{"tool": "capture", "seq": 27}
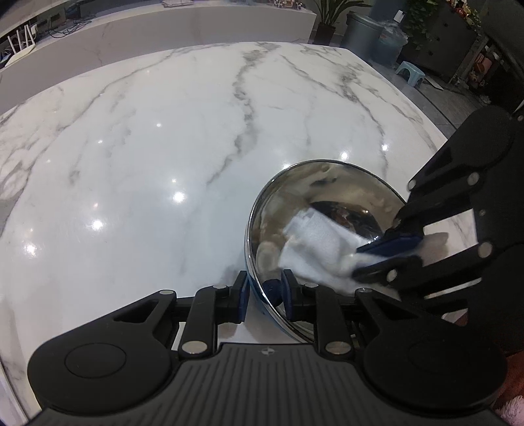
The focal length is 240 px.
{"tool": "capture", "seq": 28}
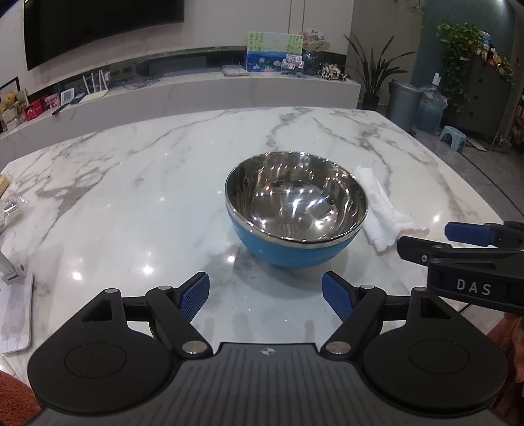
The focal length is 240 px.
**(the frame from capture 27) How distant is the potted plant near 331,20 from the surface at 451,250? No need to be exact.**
Roughly 173cm.

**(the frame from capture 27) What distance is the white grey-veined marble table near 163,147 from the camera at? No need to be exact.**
Roughly 23cm.

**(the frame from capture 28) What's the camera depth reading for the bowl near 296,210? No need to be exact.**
Roughly 25cm.

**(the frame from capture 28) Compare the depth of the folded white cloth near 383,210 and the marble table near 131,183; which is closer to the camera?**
The folded white cloth.

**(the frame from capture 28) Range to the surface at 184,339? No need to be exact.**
Roughly 6cm.

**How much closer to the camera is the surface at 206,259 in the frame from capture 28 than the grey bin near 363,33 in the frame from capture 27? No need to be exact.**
98cm.

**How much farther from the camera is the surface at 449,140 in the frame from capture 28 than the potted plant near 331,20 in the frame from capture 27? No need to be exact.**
41cm.

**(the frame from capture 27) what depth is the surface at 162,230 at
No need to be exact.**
Roughly 19cm.

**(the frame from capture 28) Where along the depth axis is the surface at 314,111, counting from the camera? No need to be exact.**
Roughly 57cm.

